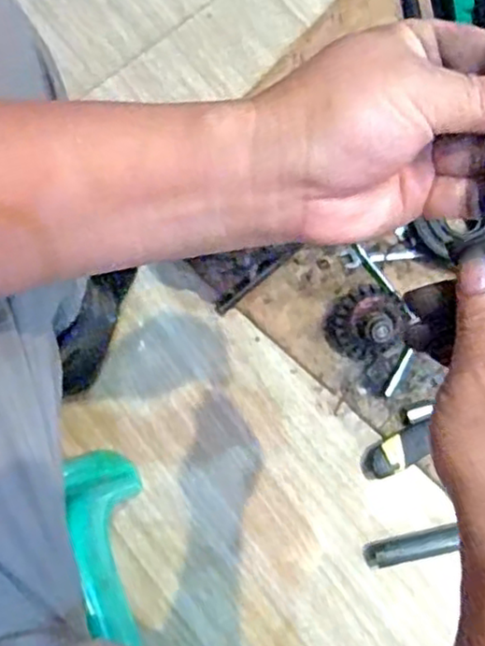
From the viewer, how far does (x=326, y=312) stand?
0.769 metres

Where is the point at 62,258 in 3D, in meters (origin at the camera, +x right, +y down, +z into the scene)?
(-0.076, -0.027, 0.292)

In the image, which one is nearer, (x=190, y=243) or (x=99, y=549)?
(x=190, y=243)

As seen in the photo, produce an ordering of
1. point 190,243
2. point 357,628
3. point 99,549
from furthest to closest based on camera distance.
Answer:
point 357,628
point 99,549
point 190,243

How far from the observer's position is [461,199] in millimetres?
295

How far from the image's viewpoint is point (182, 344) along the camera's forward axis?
2.616ft

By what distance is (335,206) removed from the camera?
270 millimetres

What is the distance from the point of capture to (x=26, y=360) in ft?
1.314

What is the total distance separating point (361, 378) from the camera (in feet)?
2.502

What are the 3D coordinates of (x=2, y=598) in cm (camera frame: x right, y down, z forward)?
(-13.9, 16.0, 39.3)

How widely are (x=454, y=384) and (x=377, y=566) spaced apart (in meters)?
0.516

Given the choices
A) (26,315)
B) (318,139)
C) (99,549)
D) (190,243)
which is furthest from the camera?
(99,549)

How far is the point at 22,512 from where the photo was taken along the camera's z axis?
0.417 metres

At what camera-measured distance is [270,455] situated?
76.1cm

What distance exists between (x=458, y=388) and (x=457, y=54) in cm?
13.2

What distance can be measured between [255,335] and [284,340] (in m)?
0.035

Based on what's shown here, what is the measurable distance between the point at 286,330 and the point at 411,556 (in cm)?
28.5

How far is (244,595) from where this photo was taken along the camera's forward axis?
28.98 inches

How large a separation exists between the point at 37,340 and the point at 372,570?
0.474 m

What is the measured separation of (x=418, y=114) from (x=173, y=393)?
577 millimetres

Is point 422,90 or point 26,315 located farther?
point 26,315

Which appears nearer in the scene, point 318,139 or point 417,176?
point 318,139

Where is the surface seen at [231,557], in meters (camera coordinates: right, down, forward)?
(-0.012, 0.262, 0.748)
